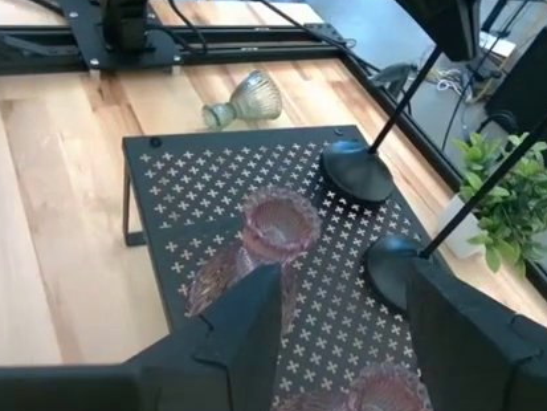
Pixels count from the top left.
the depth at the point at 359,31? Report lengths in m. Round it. 2.78m
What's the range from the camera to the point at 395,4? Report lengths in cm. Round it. 322cm
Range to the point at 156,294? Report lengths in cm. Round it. 41cm
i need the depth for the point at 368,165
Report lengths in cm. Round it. 37cm
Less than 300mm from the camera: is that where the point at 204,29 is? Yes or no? no
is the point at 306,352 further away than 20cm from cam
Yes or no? yes
